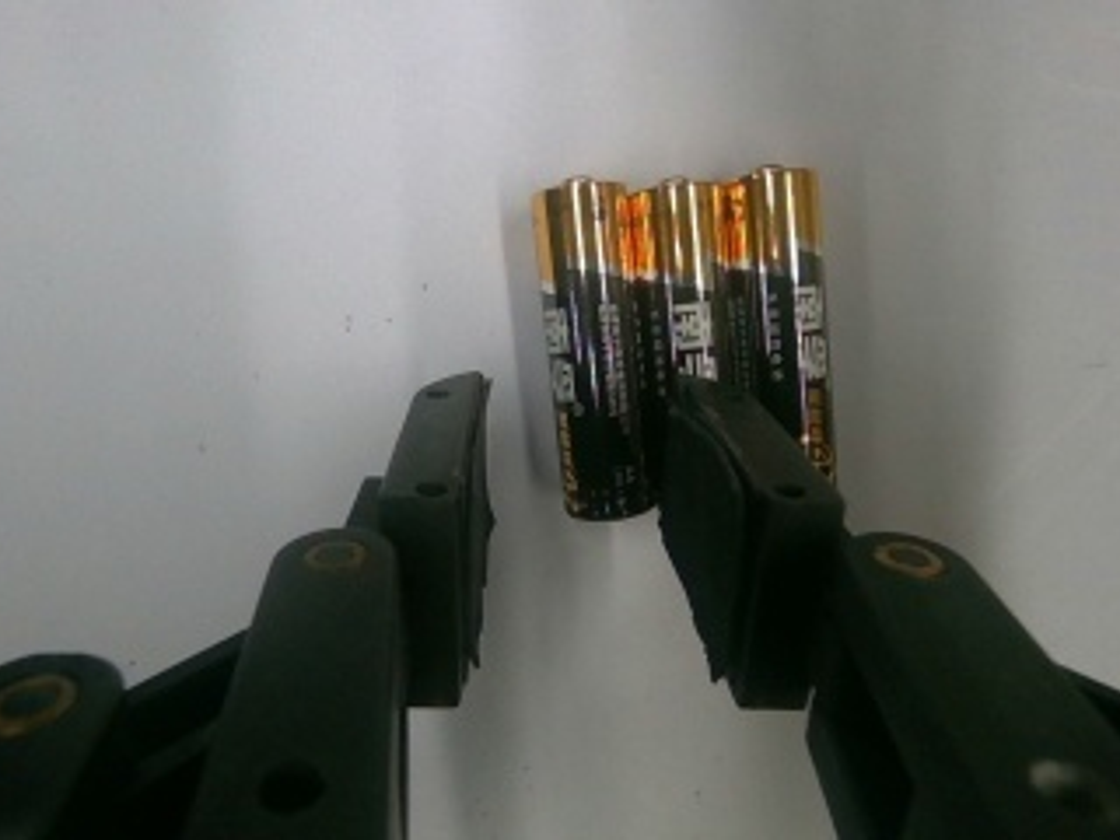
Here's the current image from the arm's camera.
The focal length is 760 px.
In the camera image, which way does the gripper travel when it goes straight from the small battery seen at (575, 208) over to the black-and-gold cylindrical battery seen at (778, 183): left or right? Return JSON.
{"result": "right"}
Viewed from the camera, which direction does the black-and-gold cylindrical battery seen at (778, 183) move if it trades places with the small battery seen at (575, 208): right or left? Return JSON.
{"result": "left"}
